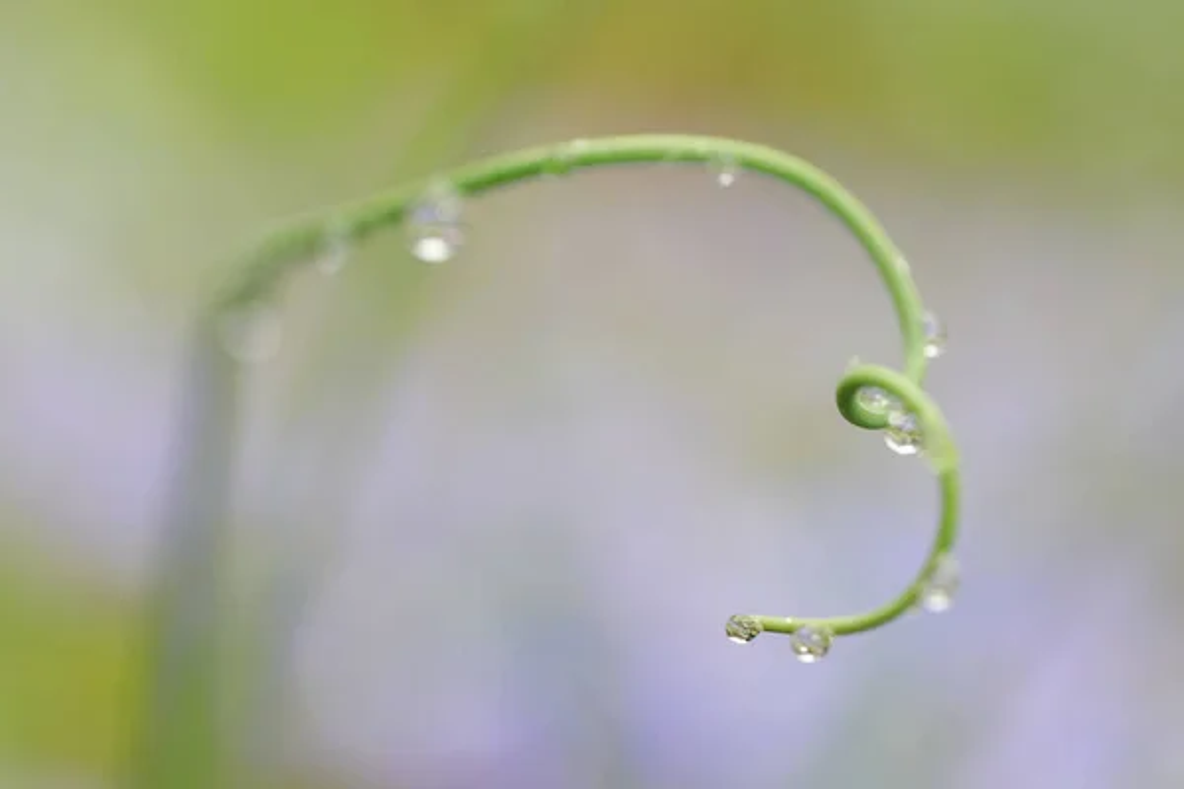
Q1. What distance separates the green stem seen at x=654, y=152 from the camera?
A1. About 0.064 metres.

